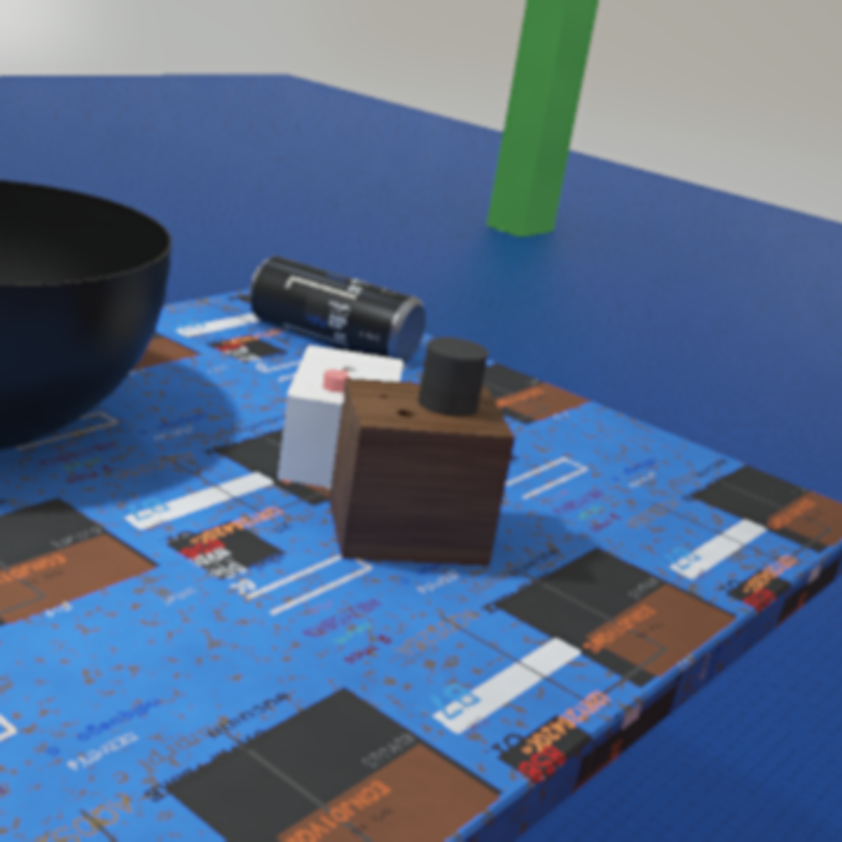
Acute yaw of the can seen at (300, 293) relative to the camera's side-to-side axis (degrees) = 28
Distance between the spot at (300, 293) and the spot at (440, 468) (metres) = 0.33
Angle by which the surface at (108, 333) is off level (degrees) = 83
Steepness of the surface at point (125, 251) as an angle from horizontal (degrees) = 84
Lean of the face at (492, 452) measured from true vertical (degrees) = 0
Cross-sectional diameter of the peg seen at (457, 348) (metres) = 0.03
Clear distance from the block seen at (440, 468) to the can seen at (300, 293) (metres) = 0.21
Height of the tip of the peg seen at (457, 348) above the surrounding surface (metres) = 0.03
